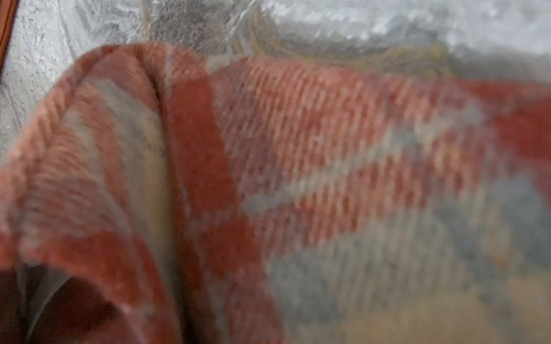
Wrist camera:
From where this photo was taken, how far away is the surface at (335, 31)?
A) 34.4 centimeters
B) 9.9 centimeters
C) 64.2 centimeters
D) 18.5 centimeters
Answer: B) 9.9 centimeters
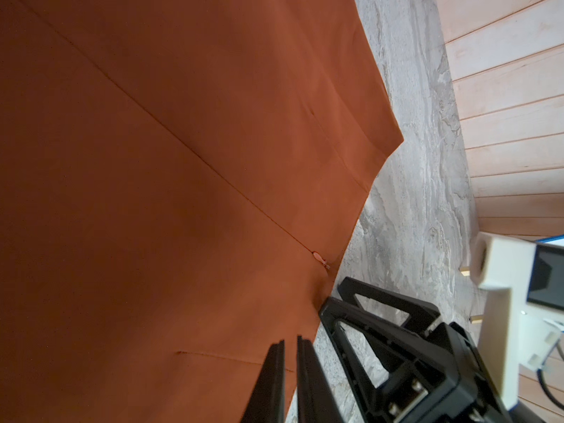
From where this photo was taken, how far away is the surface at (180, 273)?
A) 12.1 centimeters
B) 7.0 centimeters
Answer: A) 12.1 centimeters
